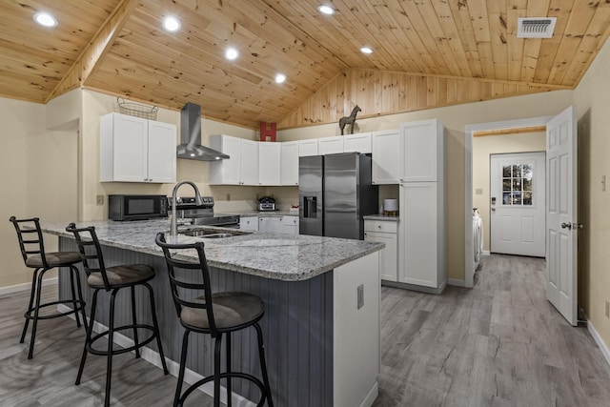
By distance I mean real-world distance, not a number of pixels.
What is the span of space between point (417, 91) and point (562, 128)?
6.38 feet

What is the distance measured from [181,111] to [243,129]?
1461 millimetres

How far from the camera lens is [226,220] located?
4.72 m

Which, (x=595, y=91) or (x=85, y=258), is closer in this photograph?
(x=85, y=258)

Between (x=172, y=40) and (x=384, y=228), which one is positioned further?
(x=384, y=228)

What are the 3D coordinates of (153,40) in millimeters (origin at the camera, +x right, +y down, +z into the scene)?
(-1638, -1768, 3562)

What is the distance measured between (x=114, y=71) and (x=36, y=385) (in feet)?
10.4

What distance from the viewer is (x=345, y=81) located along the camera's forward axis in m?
5.44

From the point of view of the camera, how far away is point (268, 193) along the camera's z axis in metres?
6.38

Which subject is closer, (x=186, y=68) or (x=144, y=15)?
(x=144, y=15)

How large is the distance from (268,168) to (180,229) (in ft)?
10.3

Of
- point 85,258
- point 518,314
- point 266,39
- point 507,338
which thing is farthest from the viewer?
point 266,39

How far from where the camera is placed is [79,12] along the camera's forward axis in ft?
10.5

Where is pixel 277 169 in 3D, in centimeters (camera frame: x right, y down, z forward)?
(-48, -61, 582)

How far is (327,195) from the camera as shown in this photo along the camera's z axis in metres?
4.70

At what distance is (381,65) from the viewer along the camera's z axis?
4.79m

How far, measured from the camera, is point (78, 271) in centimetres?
309

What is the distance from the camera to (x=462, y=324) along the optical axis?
124 inches

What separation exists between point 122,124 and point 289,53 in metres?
2.35

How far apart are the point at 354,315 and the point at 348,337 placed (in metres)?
0.12

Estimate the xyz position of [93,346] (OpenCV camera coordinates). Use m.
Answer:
(-1.77, 1.20, 2.76)

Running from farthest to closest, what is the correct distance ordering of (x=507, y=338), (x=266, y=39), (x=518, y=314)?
(x=266, y=39) → (x=518, y=314) → (x=507, y=338)

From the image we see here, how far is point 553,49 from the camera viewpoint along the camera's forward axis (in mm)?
2893
